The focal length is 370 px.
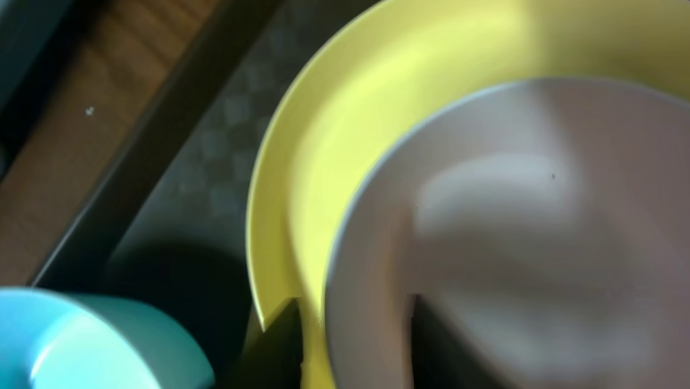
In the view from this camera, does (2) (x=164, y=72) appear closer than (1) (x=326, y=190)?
No

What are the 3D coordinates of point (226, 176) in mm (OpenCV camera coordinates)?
(-51, -8, 161)

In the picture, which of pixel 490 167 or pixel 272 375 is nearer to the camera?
pixel 272 375

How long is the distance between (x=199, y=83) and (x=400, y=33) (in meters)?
0.091

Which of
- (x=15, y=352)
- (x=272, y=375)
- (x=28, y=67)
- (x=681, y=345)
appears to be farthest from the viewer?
(x=28, y=67)

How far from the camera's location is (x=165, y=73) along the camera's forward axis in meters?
0.171

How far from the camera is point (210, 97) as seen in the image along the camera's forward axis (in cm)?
16.5

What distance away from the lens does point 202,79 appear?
165 millimetres

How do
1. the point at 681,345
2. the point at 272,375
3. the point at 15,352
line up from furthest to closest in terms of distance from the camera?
the point at 15,352
the point at 681,345
the point at 272,375

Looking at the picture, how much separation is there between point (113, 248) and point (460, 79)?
16.5 centimetres

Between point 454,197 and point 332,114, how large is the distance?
55mm

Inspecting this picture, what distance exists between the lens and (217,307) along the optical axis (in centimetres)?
15.6

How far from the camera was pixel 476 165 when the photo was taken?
5.18 inches

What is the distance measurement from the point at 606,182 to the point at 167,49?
19.0 centimetres

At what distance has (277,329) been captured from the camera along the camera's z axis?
0.080 meters

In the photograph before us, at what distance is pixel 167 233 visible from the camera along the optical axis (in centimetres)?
16.2

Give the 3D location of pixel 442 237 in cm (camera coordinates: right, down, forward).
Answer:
(3.5, 1.5, 13.2)

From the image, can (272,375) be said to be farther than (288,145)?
No

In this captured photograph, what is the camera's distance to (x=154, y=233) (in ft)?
0.534

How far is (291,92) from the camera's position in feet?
0.443

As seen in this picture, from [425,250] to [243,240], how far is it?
76 millimetres

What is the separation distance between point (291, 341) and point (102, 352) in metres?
0.118

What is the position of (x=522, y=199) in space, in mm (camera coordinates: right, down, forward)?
(63, 2, 130)
